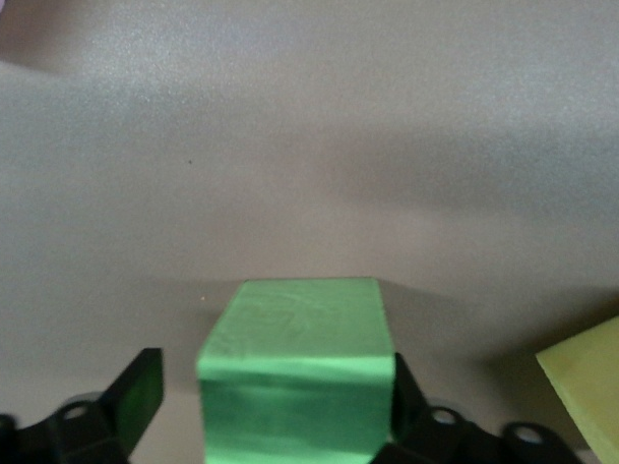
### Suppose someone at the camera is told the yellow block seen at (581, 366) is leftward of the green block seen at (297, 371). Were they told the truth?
no

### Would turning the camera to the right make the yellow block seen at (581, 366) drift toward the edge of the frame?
no

